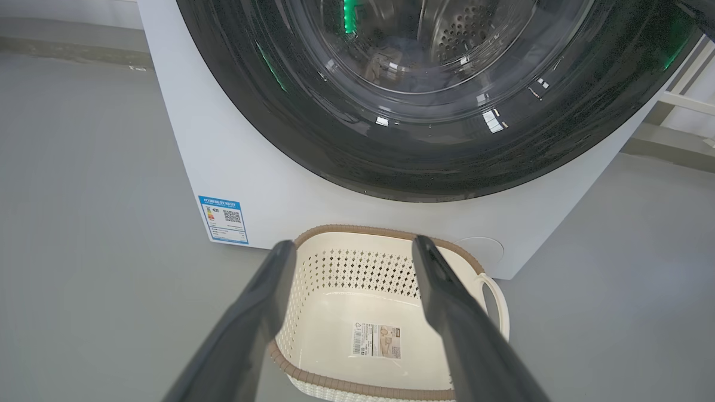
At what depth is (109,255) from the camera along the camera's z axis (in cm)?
49.0

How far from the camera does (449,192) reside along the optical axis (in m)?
0.353

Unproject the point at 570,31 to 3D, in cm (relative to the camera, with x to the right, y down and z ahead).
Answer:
(20.4, -16.2, 26.5)

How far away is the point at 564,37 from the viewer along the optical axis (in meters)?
0.270

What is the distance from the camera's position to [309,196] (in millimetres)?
431

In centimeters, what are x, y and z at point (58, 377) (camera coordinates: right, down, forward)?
(-38.5, 22.8, 35.9)

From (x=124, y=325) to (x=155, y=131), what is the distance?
0.511 m

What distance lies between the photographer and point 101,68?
91.4 cm

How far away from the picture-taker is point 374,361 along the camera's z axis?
425mm

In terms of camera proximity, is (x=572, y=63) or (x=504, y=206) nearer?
(x=572, y=63)

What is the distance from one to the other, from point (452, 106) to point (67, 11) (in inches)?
54.42

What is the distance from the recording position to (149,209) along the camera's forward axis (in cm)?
57.1

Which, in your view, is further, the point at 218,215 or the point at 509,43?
the point at 218,215

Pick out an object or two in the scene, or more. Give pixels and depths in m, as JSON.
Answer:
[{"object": "washing machine door", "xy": [398, 171], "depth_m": 0.346}, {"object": "label sticker", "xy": [375, 340], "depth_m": 0.450}]

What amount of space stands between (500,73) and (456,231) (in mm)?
244

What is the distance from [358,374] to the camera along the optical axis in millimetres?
410

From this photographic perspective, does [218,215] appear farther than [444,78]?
Yes

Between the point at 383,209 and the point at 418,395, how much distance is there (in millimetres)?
235
